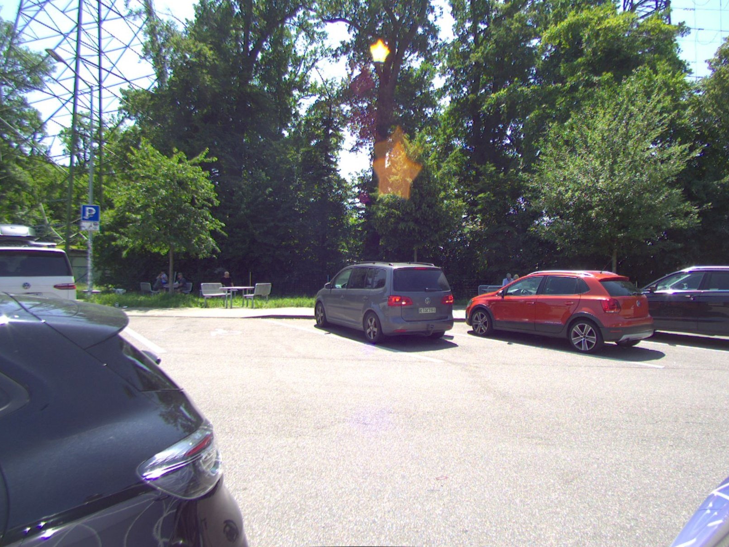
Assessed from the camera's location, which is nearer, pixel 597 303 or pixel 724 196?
pixel 597 303

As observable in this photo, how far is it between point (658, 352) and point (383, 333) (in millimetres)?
5032

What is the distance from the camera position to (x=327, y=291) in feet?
36.4

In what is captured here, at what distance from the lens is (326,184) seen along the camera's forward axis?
2609 cm

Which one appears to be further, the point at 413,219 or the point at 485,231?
the point at 485,231

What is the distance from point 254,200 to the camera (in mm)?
27361

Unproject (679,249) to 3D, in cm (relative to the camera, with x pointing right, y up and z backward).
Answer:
(1392, 103, -2000)

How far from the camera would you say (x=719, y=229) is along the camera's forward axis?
2066 centimetres

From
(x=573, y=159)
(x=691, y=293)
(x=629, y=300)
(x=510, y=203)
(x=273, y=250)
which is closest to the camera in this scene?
(x=629, y=300)

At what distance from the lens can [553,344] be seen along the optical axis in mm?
8975

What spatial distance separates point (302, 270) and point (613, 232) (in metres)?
17.0

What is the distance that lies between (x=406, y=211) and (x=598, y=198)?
7014 mm

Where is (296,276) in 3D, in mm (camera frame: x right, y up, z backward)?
(-4194, -202, -27832)

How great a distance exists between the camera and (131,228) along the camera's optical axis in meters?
17.0

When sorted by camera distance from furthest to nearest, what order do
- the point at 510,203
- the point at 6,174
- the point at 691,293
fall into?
the point at 6,174 → the point at 510,203 → the point at 691,293

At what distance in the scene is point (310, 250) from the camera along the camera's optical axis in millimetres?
28429

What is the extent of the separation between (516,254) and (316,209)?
470 inches

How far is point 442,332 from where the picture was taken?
381 inches

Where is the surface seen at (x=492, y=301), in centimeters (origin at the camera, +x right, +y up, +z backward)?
(286, -59, -1012)

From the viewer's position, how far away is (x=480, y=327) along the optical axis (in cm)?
1046

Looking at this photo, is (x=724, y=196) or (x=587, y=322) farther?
(x=724, y=196)

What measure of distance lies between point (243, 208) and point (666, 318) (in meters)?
21.1

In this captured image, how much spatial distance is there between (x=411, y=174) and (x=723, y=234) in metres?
14.6
